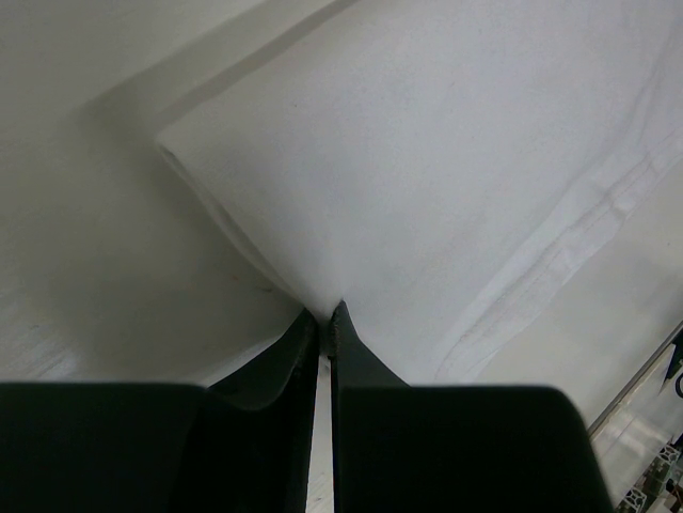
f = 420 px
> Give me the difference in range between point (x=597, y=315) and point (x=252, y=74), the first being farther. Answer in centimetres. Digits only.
21.2
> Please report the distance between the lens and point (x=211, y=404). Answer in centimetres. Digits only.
3.6
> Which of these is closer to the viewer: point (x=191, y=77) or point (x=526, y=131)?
point (x=191, y=77)
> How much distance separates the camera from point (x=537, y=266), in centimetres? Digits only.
22.1
